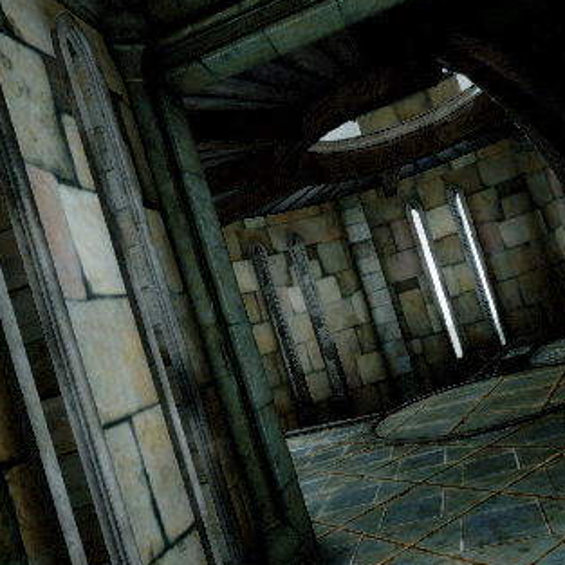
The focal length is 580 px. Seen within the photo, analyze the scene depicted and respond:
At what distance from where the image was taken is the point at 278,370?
1127 cm

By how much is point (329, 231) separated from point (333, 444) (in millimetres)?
5565

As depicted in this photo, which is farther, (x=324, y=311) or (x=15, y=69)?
(x=324, y=311)

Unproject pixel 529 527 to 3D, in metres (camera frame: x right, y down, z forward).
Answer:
(1.59, 1.58, 3.53)

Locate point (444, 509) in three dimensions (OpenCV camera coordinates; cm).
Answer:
(126, 176, 429)

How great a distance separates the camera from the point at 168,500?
2820 mm

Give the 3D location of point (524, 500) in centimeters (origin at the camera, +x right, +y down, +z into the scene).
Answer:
(174, 157, 397)

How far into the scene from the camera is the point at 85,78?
348 centimetres

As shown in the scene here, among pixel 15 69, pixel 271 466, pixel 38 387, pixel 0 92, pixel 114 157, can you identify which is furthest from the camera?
pixel 271 466

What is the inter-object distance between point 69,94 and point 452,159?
396 inches

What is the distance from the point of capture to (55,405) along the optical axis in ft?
7.84

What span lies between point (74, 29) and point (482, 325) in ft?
33.7

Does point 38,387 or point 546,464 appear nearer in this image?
point 38,387

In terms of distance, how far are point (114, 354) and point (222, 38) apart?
237 cm

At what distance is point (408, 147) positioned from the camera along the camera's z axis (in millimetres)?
9656

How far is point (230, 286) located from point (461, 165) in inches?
358

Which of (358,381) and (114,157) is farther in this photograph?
(358,381)

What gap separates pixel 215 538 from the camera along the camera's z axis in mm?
3222

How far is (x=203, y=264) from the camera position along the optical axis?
4.05 meters

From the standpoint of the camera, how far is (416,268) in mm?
12302

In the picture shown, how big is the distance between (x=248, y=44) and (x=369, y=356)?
29.3 ft

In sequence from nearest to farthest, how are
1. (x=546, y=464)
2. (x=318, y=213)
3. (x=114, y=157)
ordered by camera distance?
(x=114, y=157) < (x=546, y=464) < (x=318, y=213)

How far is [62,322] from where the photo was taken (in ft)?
8.08
